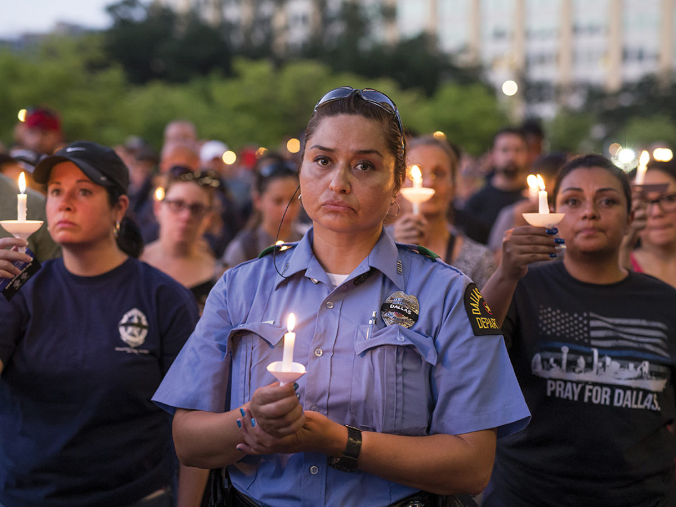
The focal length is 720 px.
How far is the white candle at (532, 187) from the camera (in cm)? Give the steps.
Opposite edges: (532, 174), (534, 201)
Physical size ≈ 12.5 cm
Size in pixels = √((534 − 532)² + (201 − 174)²) = 27 px
Depth = focal length × physical size / size in pixels = 720 × 12.5 / 27 = 333.3 cm
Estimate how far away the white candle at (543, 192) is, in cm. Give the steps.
Opposite edges: (540, 174), (542, 213)
Physical size ≈ 15.2 cm
Size in pixels = √((542 − 540)² + (213 − 174)²) = 39 px
Depth = focal length × physical size / size in pixels = 720 × 15.2 / 39 = 280.6 cm
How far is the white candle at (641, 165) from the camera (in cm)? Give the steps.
Opposite edges: (646, 150), (637, 185)
Physical size ≈ 21.1 cm
Size in pixels = √((646 − 637)² + (185 − 150)²) = 36 px
Depth = focal length × physical size / size in pixels = 720 × 21.1 / 36 = 422.0 cm
